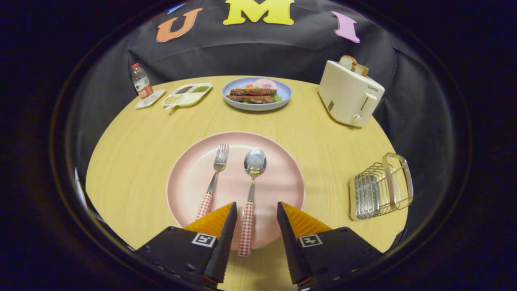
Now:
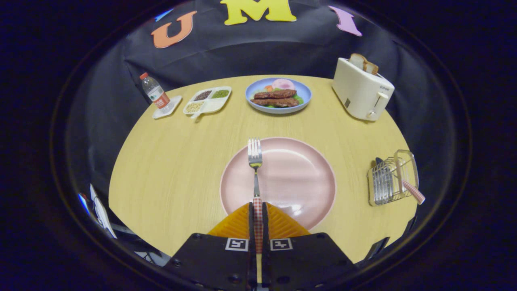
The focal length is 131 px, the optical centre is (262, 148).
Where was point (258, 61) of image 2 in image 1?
[247, 62]
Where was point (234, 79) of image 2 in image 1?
[219, 77]
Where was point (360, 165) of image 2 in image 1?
[341, 173]
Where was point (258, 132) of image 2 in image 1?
[226, 127]
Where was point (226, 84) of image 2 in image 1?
[209, 81]
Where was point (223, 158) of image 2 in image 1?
[183, 151]
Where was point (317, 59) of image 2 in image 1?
[307, 64]
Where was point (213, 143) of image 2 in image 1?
[178, 135]
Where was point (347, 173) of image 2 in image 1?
[323, 179]
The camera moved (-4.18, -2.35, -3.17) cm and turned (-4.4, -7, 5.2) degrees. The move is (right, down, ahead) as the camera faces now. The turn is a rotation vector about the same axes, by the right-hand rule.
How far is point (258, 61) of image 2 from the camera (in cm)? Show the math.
Match in image 1: (247, 62)
Lens distortion: too large to triangulate
Estimated depth ≈ 49.6 cm
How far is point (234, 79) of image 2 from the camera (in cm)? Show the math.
Match in image 1: (219, 77)
Lens distortion: too large to triangulate
Estimated depth ≈ 49.4 cm
